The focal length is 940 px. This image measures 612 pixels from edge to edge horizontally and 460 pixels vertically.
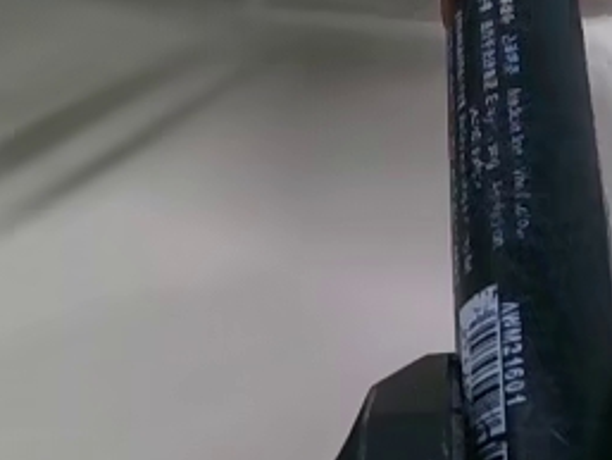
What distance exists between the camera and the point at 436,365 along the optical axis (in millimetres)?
86

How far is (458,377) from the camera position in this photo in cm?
8.8

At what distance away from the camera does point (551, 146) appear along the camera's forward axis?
0.097m

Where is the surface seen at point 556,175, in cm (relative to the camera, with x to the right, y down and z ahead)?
(2.5, -0.6, 9.5)

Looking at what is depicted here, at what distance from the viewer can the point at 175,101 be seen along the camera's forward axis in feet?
0.653

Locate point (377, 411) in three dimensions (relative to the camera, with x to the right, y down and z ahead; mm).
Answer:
(6, 15, 78)

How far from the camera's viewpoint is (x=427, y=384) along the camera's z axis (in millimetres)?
82

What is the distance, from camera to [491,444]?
0.079 meters

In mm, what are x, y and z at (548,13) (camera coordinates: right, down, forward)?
(28, -24, 107)

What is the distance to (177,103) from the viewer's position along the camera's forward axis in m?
0.199

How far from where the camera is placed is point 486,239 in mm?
93

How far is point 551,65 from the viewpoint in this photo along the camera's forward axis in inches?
4.03
